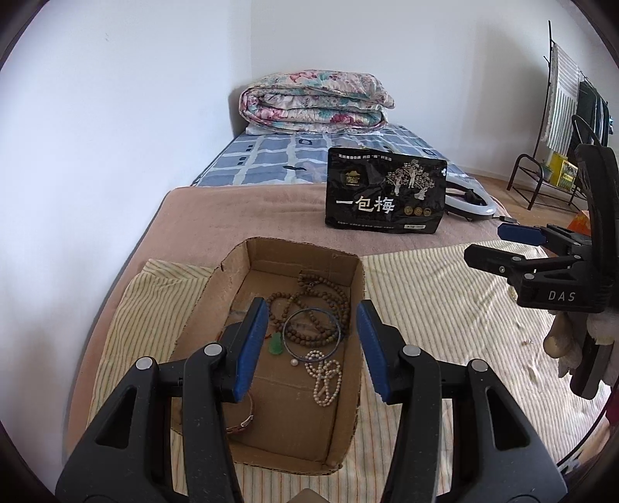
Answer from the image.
<question>How far from the camera would you say the striped cloth seen at (x=437, y=302) is (millimeters)? Number only.</question>
<answer>317</answer>
<question>How far from the camera would you say the green pendant seen at (x=276, y=344) is (millimeters)? Number only.</question>
<answer>263</answer>
<question>How far from the camera would you say the cardboard box seen at (x=350, y=426) is (millimeters)? Number only.</question>
<answer>153</answer>
